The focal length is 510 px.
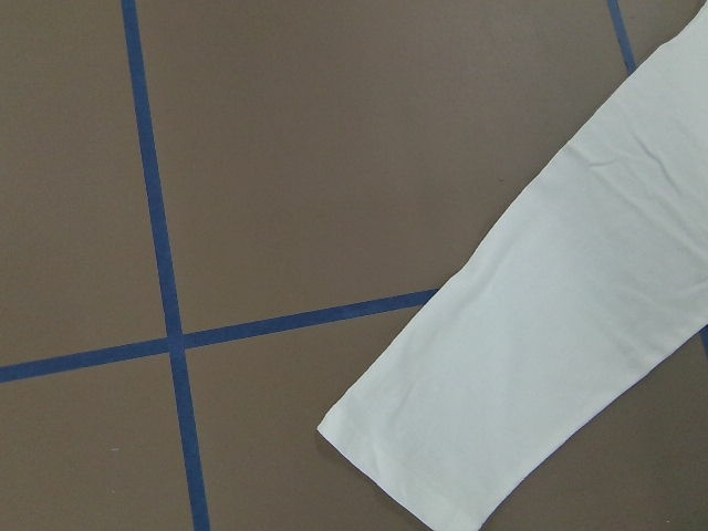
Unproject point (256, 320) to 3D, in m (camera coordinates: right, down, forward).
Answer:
(-0.068, 0.036, 0.356)

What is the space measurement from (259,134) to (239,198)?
51mm

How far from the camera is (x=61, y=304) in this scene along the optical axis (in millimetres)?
338

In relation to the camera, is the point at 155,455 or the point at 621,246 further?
the point at 621,246

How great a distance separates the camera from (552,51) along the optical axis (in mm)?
430

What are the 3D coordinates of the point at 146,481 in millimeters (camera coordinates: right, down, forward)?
(-133, 136, 328)

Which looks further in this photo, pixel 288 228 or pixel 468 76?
pixel 468 76

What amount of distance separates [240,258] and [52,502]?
192 mm

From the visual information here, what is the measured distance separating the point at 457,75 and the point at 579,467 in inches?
12.30

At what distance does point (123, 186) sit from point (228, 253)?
3.38 inches

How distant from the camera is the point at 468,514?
13.90 inches

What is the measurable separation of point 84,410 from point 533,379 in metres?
0.308

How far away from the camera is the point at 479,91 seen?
413 mm

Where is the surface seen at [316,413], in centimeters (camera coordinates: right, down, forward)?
(-2.6, 9.9, 35.2)

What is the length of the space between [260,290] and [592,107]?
31.0 centimetres

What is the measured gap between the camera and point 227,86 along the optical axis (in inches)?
14.97

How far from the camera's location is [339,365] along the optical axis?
0.359 metres

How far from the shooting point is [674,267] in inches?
16.27

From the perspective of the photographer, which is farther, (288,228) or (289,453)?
(288,228)

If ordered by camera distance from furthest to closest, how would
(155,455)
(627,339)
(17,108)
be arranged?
(627,339), (17,108), (155,455)

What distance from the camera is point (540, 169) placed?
1.347 feet

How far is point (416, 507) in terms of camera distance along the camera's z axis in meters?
0.349

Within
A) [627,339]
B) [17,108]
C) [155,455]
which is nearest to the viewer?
[155,455]
